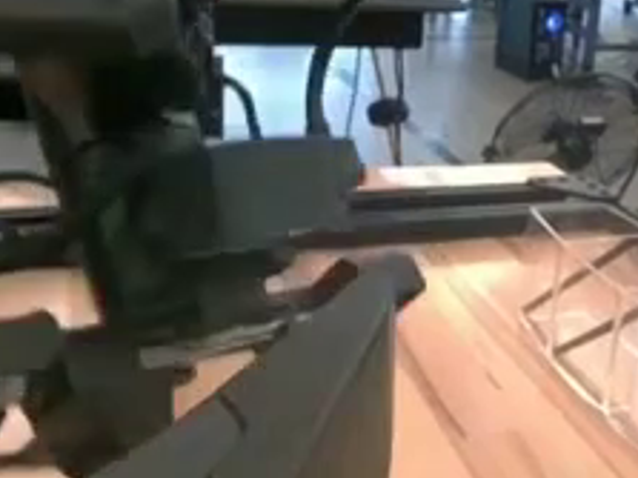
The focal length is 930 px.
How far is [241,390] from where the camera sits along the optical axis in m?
0.075

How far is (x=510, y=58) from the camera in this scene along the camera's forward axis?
4.733 meters

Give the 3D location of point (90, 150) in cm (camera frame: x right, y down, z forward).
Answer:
(-7.7, -3.1, 32.9)

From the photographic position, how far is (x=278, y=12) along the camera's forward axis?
3.269 feet

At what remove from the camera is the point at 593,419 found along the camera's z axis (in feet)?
1.662

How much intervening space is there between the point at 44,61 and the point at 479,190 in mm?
553

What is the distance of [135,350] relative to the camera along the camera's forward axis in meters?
0.307

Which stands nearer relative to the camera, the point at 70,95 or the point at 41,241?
the point at 70,95

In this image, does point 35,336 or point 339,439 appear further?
point 35,336

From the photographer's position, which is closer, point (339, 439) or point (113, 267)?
point (339, 439)

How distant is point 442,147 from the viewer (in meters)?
3.517

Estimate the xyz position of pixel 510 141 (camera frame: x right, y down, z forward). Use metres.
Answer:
(0.648, -0.327, 3.055)

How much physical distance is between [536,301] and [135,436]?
382mm

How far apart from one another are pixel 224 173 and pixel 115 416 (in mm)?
81

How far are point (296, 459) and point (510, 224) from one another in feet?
2.330

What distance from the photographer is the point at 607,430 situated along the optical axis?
49.8cm

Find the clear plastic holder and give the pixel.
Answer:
(636,310)

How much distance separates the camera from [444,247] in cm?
72.5
